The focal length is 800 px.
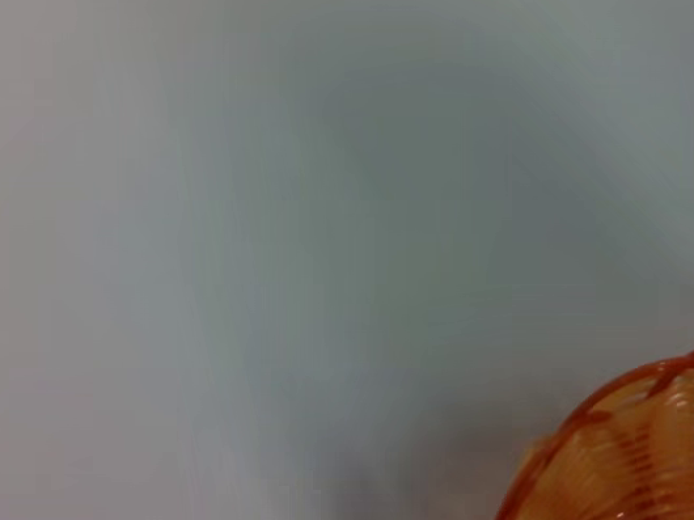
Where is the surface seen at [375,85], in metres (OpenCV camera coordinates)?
(0.009, -0.057, 0.262)

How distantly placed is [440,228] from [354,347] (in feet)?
0.158

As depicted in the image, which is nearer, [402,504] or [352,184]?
[402,504]

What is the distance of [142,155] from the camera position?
238 mm

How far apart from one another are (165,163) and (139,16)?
53 millimetres

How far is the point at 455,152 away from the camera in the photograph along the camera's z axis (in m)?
0.258

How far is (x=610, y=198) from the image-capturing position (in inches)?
10.31

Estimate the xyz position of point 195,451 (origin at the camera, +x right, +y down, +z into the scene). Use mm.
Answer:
(-40, 50, 209)

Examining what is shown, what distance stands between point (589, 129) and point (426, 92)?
0.057m

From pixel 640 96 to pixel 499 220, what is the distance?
7.5 centimetres

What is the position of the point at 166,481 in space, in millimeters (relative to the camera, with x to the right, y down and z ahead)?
(-46, 57, 205)

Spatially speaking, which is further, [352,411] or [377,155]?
[377,155]

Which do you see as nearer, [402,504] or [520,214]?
[402,504]

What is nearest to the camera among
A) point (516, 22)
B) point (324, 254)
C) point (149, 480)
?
point (149, 480)

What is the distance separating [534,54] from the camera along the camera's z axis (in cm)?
27.9

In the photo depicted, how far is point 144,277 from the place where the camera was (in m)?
0.224

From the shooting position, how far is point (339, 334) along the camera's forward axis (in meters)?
0.228

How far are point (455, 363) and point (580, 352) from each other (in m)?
0.039

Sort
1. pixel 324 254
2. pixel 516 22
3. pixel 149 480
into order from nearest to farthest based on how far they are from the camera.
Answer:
pixel 149 480
pixel 324 254
pixel 516 22

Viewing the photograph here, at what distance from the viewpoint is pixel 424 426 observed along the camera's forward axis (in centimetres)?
22.3

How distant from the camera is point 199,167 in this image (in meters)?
0.240

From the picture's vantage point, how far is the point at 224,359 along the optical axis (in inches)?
8.64

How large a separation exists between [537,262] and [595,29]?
9.6 centimetres
